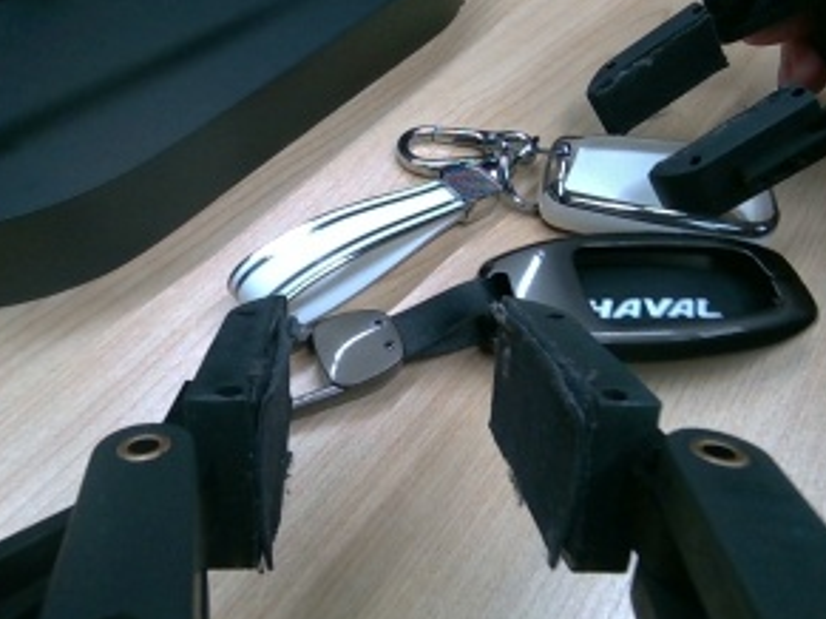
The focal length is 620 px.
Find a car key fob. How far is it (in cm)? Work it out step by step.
Position in the image: (674, 296)
Edges: (515, 296), (810, 296)
Size in pixels = 810 - 515 = 295 px
Actual size ~ 7.8 cm
Depth = focal length * actual size / size in pixels = 620 * 7.8 / 295 = 16.4 cm
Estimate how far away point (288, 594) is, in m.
0.129
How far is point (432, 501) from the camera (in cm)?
14.1
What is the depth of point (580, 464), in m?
0.073
